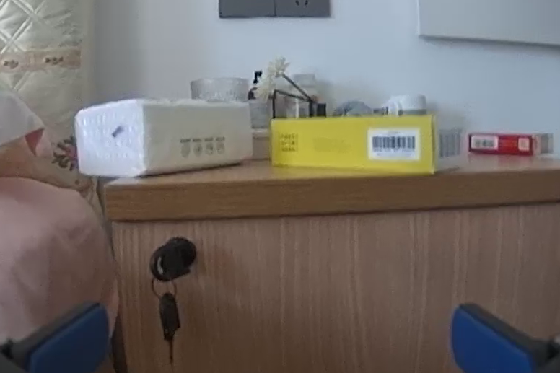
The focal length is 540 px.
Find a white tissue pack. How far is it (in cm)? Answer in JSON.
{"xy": [124, 137], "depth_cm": 38.8}
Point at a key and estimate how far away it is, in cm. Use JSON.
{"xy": [168, 306], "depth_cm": 33.3}
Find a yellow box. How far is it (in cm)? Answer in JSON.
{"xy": [377, 143], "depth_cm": 38.6}
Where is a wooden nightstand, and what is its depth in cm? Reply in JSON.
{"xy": [325, 287], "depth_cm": 37.2}
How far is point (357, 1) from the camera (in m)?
0.794
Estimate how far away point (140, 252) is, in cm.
35.6
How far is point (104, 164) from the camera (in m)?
0.404
